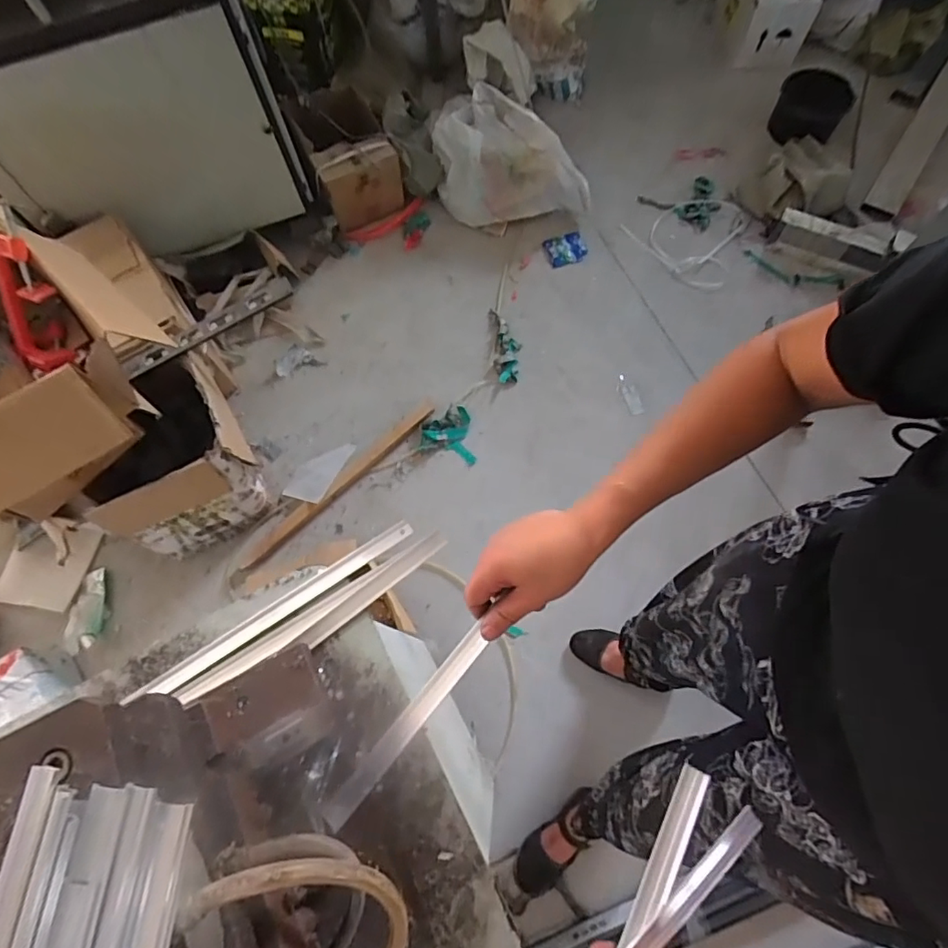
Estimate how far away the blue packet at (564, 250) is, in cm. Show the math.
Endpoints: (545, 256), (585, 244)
Actual size ≈ 13.2 cm
Size in the image = √((585 − 545)² + (256 − 244)²) = 42 px
Focal length ≈ 550 px
Distance from the camera = focal length × actual size / size in the image = 550 × 13.2 / 42 = 172.9 cm
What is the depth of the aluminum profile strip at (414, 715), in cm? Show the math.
Endpoints: (481, 635), (323, 827)
Actual size ≈ 20.9 cm
Size in the image = √((481 − 323)² + (827 − 635)²) = 249 px
Distance from the camera = focal length × actual size / size in the image = 550 × 20.9 / 249 = 46.2 cm
